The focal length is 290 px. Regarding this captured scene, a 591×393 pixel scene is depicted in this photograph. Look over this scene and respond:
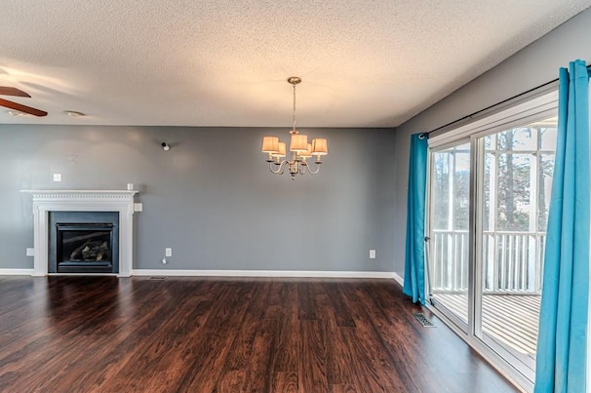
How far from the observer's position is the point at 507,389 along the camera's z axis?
7.04 ft

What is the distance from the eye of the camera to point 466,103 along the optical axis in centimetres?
290

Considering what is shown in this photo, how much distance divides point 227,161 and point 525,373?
14.7 ft

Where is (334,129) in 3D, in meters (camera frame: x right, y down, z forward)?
(0.67, -1.16, 5.00)

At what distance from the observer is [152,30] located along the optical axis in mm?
2012

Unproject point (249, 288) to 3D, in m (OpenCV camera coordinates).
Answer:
(-0.69, 1.38, 4.39)

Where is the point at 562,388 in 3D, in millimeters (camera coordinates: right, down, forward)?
(1509, 1086, 1649)

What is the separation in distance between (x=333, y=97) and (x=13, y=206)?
5.65m

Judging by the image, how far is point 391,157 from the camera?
5015 millimetres

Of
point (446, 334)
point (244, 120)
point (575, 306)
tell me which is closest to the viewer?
point (575, 306)

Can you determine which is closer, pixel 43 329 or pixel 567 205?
pixel 567 205

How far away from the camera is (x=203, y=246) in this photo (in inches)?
198

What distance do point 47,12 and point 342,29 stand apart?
6.18 feet

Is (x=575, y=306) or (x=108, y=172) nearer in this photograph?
(x=575, y=306)

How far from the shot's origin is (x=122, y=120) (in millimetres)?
4633

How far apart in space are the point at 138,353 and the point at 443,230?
3.85 m

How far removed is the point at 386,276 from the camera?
4.99 metres

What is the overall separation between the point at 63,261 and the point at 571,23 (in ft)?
22.7

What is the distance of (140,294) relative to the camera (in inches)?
162

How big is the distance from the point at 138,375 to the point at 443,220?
3.86 m

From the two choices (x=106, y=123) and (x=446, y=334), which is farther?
(x=106, y=123)

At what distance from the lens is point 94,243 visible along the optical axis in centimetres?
504

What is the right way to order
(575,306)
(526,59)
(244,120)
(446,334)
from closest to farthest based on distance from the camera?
(575,306)
(526,59)
(446,334)
(244,120)
